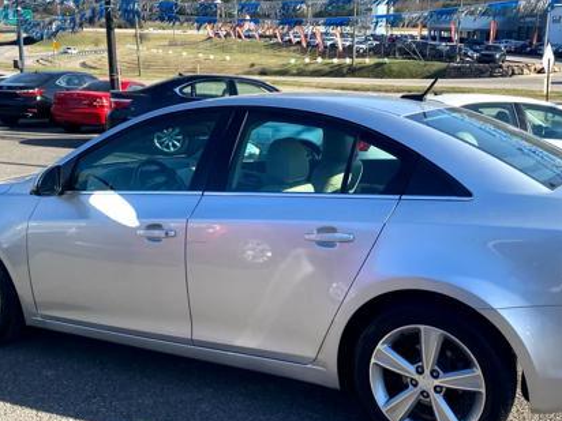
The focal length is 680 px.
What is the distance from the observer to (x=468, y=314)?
2.83 meters

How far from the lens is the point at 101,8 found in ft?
71.2

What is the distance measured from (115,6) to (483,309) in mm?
19728

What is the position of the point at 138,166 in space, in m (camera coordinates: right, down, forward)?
(-0.79, -0.24, 3.78)

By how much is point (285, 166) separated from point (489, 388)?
4.63 ft

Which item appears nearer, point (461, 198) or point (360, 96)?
point (461, 198)

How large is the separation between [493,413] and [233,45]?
71909mm

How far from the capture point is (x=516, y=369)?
285 cm

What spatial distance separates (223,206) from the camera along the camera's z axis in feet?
10.9

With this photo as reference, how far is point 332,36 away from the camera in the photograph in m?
60.6

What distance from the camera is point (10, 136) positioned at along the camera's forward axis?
16013mm

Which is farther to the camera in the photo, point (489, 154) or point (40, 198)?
point (40, 198)

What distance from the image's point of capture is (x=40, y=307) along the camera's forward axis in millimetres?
3939

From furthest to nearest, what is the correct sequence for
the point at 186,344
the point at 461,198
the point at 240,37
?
the point at 240,37 → the point at 186,344 → the point at 461,198

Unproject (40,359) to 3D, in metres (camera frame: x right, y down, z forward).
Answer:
(-1.42, 0.88, 4.07)

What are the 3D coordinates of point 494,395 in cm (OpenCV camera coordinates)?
(90, 78, 283)

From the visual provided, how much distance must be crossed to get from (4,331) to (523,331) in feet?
9.79

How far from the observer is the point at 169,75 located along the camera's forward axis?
146ft

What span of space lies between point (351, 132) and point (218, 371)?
161cm

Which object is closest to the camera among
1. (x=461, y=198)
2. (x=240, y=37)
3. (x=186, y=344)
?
(x=461, y=198)

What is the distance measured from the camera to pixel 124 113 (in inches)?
518

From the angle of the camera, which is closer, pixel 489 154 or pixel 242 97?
pixel 489 154

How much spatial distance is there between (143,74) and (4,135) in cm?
3120
